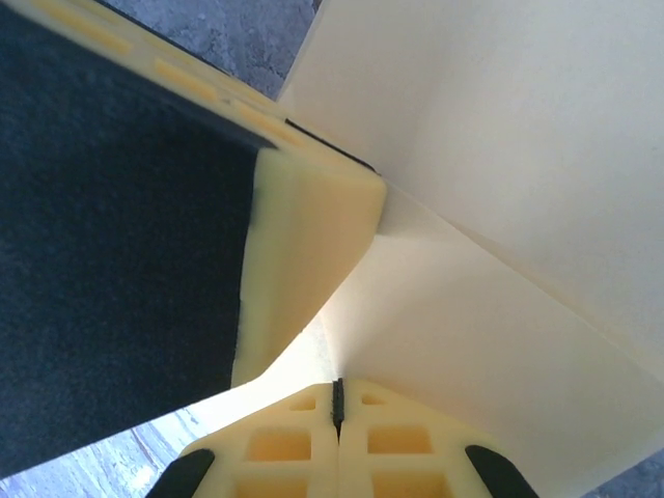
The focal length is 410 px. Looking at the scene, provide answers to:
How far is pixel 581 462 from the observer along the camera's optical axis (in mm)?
74

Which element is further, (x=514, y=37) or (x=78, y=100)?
(x=514, y=37)

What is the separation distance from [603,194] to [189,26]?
9.3 centimetres

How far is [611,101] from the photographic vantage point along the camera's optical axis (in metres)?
0.061

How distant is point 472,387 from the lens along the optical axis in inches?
3.19

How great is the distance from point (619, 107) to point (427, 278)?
1.65 inches

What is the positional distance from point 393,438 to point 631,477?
0.043 metres

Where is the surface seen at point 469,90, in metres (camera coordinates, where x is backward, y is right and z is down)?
(-0.070, 0.024, -0.028)

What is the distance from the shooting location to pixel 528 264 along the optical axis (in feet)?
0.234

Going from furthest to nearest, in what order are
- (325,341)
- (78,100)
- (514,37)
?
(325,341) > (514,37) > (78,100)

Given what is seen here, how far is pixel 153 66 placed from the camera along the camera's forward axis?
43 millimetres

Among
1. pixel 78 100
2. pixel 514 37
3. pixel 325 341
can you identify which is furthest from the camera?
pixel 325 341

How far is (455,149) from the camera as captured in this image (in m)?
0.073

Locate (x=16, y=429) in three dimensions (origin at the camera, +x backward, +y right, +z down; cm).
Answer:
(-4.7, -3.7, 2.1)

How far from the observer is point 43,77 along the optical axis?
0.030m

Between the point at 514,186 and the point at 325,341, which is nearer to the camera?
the point at 514,186

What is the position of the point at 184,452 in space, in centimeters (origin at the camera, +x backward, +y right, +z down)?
(-6.3, -2.4, 3.2)

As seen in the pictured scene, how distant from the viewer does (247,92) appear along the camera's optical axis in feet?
0.233

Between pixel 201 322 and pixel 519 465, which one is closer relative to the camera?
pixel 201 322

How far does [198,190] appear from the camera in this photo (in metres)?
0.040

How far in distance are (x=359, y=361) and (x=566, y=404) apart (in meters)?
0.042

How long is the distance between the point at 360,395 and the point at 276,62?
71 millimetres

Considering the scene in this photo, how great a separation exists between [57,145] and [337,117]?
0.189 ft
